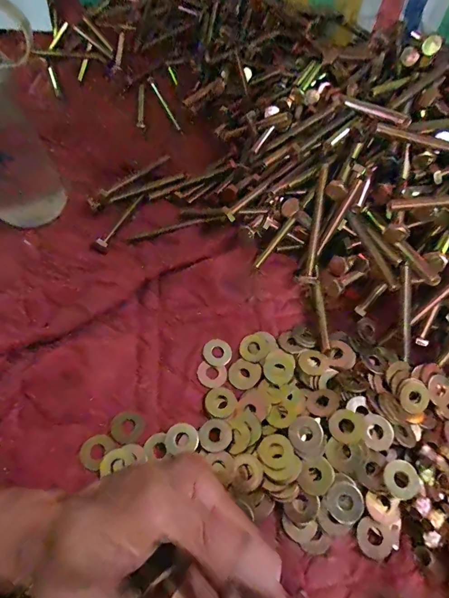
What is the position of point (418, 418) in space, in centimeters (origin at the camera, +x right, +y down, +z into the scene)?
(15.4, 9.4, 27.7)

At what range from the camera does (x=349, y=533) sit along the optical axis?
0.240m

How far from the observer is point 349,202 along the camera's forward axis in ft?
0.990

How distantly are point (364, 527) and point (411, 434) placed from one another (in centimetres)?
7.5

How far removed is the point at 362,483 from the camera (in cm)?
24.6

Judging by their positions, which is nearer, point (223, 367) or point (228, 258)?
point (223, 367)

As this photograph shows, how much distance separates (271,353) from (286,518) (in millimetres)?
121

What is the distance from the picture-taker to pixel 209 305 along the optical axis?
32.1 centimetres

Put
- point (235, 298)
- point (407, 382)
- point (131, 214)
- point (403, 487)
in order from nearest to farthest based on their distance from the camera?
point (403, 487)
point (407, 382)
point (235, 298)
point (131, 214)

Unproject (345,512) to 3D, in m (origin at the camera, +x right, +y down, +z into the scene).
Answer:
(0.082, 0.146, 0.239)

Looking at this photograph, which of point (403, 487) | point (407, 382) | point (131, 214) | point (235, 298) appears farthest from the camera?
point (131, 214)

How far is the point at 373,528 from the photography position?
243mm

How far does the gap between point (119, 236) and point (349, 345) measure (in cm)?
24.1

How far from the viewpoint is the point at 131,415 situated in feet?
0.880

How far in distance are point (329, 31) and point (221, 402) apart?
0.476 meters

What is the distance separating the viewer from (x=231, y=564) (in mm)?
159

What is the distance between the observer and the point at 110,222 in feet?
1.207

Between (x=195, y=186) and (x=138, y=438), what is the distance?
10.49 inches

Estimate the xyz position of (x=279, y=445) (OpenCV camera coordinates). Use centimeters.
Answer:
(4.0, 10.7, 25.7)

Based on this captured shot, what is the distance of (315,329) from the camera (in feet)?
1.013

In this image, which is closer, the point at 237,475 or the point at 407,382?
the point at 237,475

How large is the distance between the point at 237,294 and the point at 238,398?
97mm
